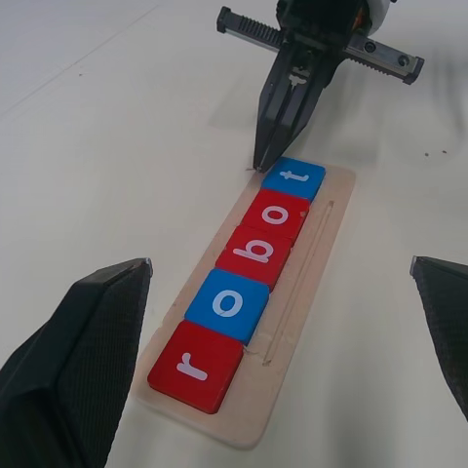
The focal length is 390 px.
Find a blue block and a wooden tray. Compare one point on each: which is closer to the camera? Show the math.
Blue block: pixel (228, 304), depth ≈ 17.4 cm
Wooden tray: pixel (242, 418), depth ≈ 15.0 cm
Comparison: 15.0 < 17.4
Closer: wooden tray
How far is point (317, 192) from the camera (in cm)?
22.6
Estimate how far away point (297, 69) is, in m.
0.218
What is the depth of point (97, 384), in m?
0.070
